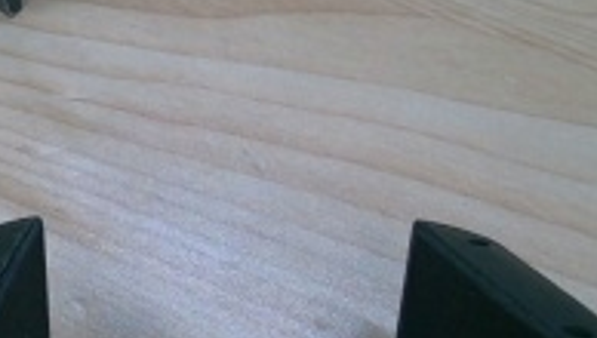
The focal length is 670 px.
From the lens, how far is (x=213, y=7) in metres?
0.159

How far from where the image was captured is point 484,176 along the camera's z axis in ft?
0.453

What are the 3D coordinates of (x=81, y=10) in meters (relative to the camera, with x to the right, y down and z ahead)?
(-0.051, -0.037, 0.155)

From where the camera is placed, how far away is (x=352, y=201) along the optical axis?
132 millimetres

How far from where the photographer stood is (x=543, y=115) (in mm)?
148

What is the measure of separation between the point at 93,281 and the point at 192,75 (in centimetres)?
5.2

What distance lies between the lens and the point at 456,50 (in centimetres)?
15.7

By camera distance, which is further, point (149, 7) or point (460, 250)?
point (149, 7)

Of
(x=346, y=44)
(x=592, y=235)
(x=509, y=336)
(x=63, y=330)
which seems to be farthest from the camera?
(x=346, y=44)

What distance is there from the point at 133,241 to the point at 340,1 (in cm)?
7.7

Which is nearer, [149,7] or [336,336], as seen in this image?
[336,336]

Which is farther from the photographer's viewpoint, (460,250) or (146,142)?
(146,142)

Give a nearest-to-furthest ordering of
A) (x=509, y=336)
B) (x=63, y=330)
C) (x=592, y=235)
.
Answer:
(x=509, y=336) → (x=63, y=330) → (x=592, y=235)

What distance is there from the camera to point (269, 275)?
0.121 m

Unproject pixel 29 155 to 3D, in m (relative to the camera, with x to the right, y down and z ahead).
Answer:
(-0.055, -0.003, 0.131)

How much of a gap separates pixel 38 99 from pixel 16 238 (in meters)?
0.063

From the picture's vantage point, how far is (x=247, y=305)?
11.7 cm

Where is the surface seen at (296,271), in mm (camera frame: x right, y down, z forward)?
(-1, 19, 122)

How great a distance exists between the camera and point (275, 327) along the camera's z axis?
0.378 feet

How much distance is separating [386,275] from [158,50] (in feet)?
0.231

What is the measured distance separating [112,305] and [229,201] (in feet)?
0.100

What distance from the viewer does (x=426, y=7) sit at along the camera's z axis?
0.164m

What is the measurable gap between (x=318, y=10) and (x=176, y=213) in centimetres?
6.2
